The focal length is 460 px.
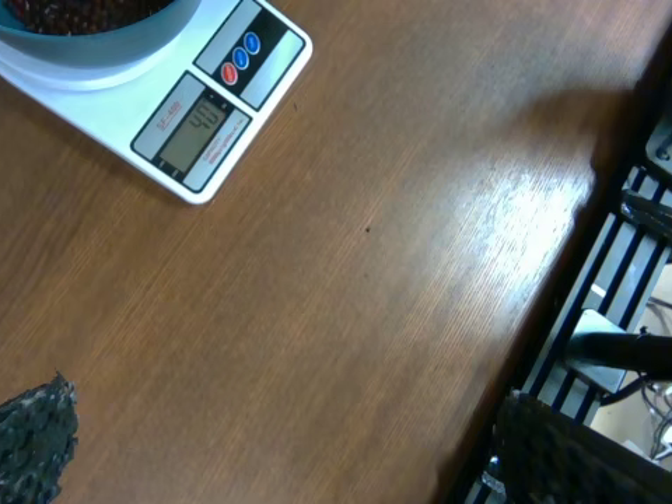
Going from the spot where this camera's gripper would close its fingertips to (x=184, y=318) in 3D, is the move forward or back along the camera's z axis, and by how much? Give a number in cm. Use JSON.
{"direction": "forward", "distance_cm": 21.0}

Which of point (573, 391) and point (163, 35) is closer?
point (163, 35)

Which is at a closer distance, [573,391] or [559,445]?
[559,445]

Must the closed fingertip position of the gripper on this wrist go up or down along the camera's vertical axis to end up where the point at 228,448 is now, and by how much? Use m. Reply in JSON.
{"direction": "down", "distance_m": 0.100}

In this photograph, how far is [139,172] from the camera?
30.9 cm

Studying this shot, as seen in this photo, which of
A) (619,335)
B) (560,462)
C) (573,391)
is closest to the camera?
(560,462)

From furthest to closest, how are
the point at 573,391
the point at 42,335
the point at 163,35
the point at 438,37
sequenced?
the point at 438,37, the point at 573,391, the point at 42,335, the point at 163,35

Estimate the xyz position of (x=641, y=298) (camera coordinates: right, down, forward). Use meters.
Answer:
(0.237, 0.037, 0.374)

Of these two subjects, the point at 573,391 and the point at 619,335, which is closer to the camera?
the point at 619,335

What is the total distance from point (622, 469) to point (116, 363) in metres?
0.294

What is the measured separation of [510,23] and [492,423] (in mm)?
328

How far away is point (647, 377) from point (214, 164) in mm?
312

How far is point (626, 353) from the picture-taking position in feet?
1.029

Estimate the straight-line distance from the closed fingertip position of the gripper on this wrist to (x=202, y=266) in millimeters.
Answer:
234

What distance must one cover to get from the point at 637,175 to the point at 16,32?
1.438 feet

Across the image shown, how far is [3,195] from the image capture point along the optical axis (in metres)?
0.286

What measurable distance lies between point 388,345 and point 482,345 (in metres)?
0.075

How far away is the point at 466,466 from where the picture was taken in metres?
0.338

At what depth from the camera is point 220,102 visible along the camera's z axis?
0.310 metres

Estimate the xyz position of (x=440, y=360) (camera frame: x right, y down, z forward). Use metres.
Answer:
(0.077, 0.081, 0.347)

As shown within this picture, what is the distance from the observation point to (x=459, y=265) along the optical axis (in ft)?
1.181

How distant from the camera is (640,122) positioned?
418 mm

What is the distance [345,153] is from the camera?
0.348 meters

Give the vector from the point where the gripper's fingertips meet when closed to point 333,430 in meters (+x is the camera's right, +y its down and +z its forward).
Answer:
(0.008, 0.092, 0.226)

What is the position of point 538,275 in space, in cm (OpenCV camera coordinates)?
(15.9, 1.8, 37.6)

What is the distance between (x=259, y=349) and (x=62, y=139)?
0.661 feet

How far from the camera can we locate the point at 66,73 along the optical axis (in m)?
0.263
